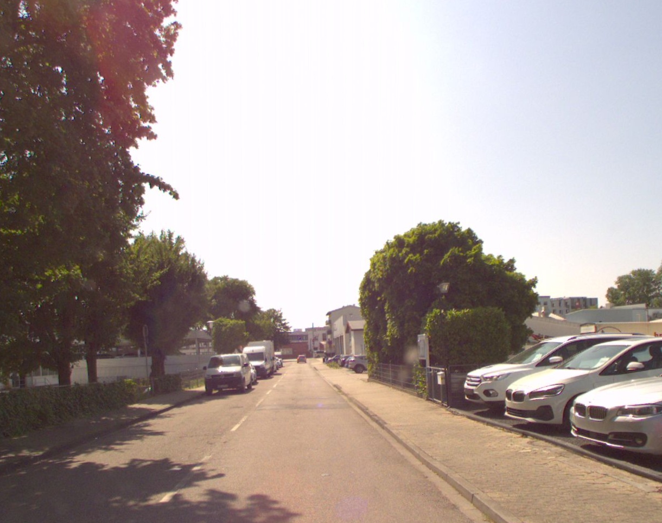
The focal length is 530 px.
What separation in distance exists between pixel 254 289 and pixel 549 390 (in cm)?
5922

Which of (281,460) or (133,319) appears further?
(133,319)

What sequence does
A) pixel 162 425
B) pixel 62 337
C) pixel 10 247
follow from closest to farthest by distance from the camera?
pixel 10 247 → pixel 162 425 → pixel 62 337

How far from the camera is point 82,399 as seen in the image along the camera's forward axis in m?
15.3

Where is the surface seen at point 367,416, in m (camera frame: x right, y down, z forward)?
(0.93, 4.02, 13.37)

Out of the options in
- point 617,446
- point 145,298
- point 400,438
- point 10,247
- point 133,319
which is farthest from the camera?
point 133,319

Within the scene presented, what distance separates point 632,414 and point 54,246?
403 inches

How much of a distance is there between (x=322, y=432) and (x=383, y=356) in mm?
16102

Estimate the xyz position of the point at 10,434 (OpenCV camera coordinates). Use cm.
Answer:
(-739, 387, 1119)

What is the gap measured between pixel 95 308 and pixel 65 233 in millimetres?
8874

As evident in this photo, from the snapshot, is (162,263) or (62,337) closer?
(62,337)

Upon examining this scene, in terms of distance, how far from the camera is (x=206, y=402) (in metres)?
20.4

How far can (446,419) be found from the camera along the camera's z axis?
38.3ft

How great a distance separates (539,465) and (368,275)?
1818 cm

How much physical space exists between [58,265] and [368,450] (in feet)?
26.0

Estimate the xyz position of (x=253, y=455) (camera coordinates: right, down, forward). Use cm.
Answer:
(-126, 308, 800)

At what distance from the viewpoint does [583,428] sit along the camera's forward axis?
23.3 ft

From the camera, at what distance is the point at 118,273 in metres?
17.5

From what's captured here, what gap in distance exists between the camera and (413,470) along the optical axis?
6998 mm

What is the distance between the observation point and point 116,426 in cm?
1288

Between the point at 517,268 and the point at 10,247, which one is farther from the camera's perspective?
the point at 517,268

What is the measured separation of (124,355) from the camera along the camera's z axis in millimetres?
68417

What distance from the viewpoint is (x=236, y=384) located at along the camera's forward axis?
24.2 meters
